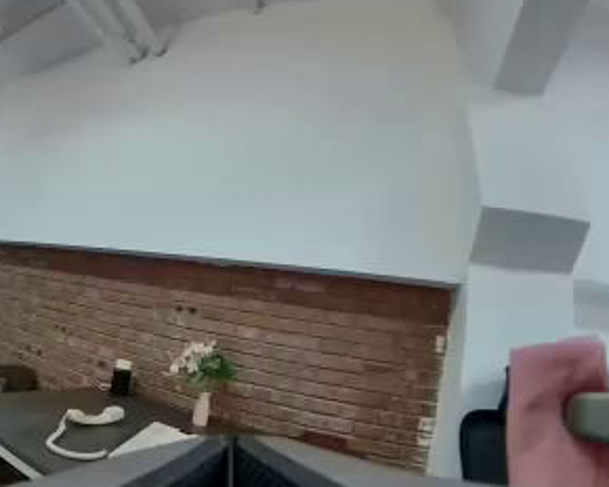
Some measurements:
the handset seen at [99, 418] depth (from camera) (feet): 2.5
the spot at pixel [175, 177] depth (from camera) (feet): 4.7
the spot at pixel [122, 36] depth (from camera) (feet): 5.3
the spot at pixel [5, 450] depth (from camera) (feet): 1.4
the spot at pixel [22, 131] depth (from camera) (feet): 6.0
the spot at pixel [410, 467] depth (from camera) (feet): 3.4
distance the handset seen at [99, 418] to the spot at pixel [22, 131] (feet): 7.9
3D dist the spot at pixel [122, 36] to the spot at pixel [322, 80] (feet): 4.3
